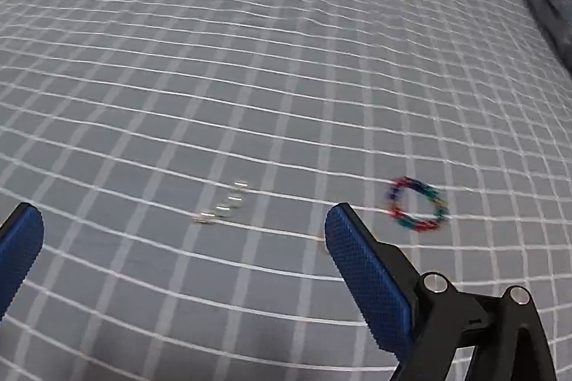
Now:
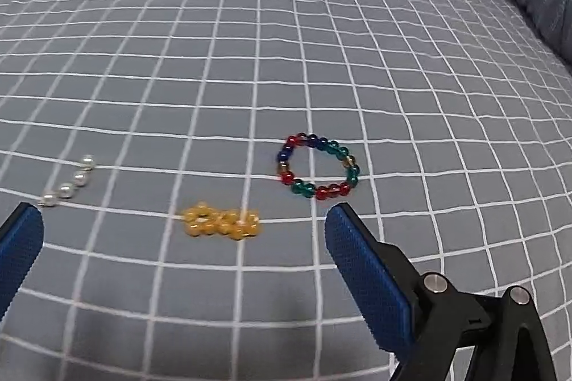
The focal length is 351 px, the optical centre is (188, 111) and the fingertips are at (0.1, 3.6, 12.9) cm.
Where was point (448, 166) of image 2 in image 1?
[506, 214]
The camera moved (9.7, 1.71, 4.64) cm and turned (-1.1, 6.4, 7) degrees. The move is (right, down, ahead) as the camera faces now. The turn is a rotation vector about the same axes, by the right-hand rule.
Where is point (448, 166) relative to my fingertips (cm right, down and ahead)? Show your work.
In image 1: (506, 214)
Lens distortion: too large to triangulate
Depth by eye ≈ 24.0 cm
Right of the camera ≈ 22.6 cm
Down from the camera ≈ 4.8 cm
From the fingertips = (right, down, depth) - fingertips = (22.6, 4.8, 24.0) - (0.1, 3.6, 12.9) = (22.5, 1.2, 11.1) cm
Between the fingers? no
